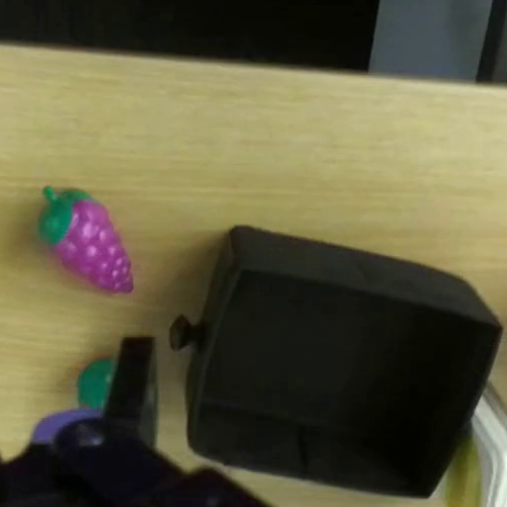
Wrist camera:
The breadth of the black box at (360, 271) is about 18.2 cm.
